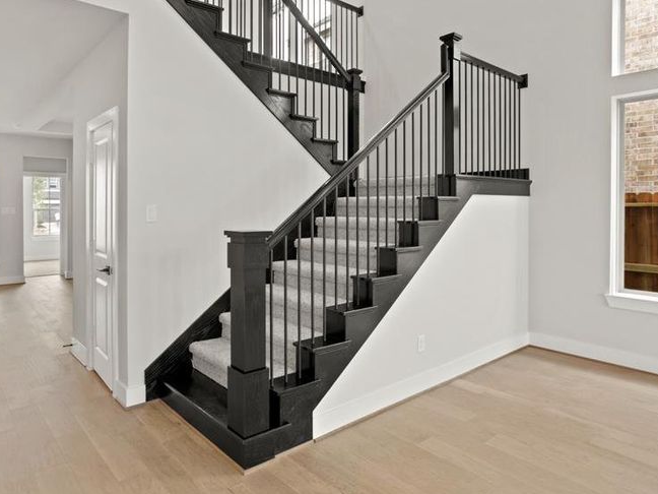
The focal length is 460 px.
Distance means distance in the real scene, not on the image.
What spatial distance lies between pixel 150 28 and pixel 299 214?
69.8 inches

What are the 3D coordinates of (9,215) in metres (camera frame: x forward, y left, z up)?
(7.64, 5.64, 0.54)

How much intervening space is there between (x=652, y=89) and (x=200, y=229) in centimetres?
375

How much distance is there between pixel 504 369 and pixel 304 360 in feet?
6.73

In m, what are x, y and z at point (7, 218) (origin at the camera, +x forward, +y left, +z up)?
(7.62, 5.66, 0.51)

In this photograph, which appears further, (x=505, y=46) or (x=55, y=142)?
(x=55, y=142)

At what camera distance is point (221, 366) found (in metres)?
3.03

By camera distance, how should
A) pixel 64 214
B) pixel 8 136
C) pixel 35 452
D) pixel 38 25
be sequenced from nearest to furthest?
1. pixel 35 452
2. pixel 38 25
3. pixel 8 136
4. pixel 64 214

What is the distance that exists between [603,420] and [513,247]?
5.70ft

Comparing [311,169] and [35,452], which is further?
[311,169]

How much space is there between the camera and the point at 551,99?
4.50 m

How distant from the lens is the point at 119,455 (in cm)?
250

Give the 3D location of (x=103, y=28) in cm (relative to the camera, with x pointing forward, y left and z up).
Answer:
(318, 166, 160)

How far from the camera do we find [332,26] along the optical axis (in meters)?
5.94

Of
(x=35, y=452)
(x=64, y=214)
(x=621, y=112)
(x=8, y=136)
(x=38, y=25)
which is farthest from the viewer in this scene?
(x=64, y=214)

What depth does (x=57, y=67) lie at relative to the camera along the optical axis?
4.03 meters

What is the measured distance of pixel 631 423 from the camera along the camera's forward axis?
3.14m

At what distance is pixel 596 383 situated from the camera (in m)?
3.80

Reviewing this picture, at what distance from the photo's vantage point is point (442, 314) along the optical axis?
11.9 feet

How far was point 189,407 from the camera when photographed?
289 cm

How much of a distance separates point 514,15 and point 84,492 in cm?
523

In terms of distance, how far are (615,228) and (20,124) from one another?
7.83 meters
